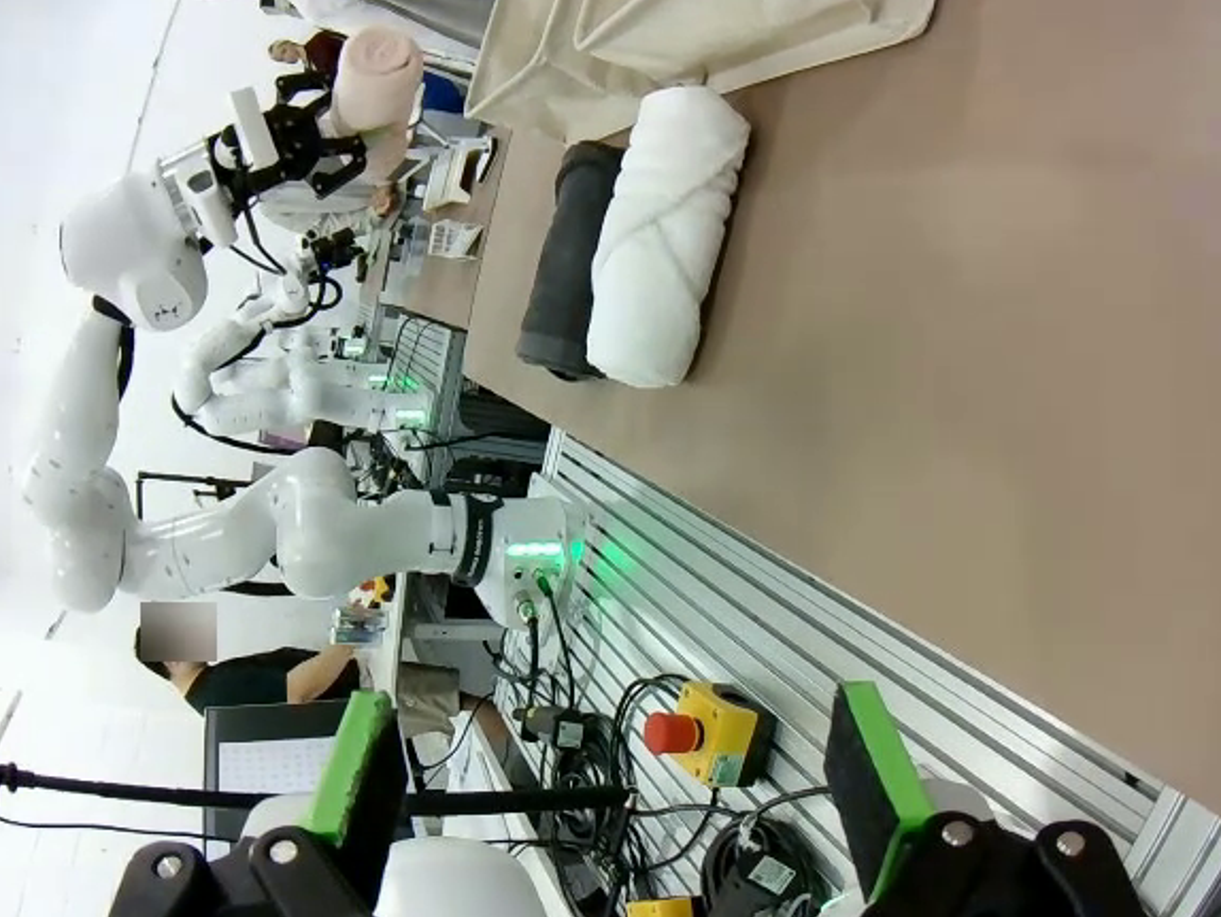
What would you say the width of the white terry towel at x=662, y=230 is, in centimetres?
roughly 8.3 cm
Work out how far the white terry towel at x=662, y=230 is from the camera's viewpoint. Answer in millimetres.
roughly 506 mm
